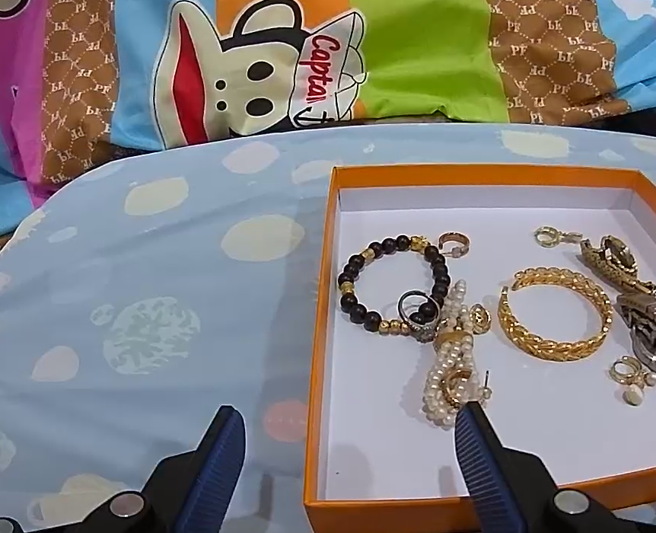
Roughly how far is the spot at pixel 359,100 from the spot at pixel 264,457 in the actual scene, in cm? 35.8 cm
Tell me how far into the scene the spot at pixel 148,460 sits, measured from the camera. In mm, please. 166 mm
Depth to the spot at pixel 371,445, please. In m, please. 0.166 m
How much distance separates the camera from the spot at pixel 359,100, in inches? 17.1 in
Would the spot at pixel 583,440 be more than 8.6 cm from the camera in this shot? yes
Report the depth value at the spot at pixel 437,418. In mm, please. 168 mm
